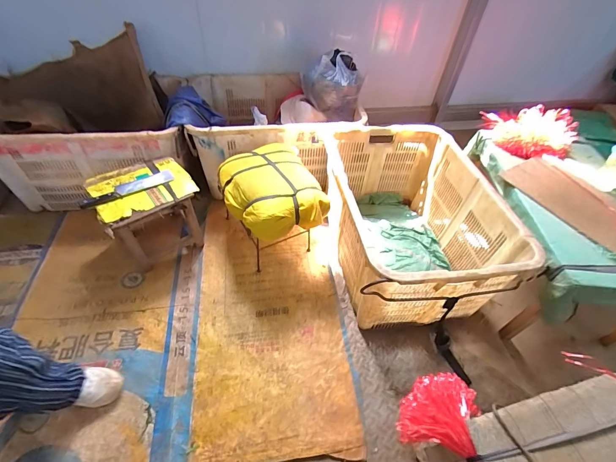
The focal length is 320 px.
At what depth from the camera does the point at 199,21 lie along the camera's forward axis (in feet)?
3.476

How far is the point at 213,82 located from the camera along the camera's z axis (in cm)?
131.2

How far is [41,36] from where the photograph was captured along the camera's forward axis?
110.2cm

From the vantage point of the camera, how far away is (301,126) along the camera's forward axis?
1.125m

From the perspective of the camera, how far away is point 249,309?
3.324 ft

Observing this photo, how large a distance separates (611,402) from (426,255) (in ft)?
2.081

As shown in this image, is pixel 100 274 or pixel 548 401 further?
pixel 100 274

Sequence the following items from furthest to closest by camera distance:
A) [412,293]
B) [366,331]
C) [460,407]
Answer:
[366,331] > [412,293] > [460,407]

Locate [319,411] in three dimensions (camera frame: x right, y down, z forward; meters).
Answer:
(0.030, 0.474, 0.835)

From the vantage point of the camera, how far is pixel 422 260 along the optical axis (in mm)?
1150

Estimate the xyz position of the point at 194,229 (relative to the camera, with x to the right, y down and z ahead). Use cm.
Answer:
(-39.9, -0.5, 111.5)

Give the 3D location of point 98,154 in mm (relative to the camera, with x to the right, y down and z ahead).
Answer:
(-680, -248, 1034)

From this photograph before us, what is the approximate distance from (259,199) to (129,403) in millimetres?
629

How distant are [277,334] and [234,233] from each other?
0.451m

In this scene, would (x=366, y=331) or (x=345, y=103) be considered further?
(x=345, y=103)

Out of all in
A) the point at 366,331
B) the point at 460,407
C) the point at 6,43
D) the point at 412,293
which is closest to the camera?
the point at 460,407

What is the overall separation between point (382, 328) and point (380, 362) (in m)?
0.097

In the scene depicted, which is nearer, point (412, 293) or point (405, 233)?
point (412, 293)

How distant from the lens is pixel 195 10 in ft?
3.372

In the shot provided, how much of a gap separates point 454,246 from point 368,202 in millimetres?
398

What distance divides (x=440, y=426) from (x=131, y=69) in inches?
55.56

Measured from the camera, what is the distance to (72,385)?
0.721 m

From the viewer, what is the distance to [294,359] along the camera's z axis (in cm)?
91.8
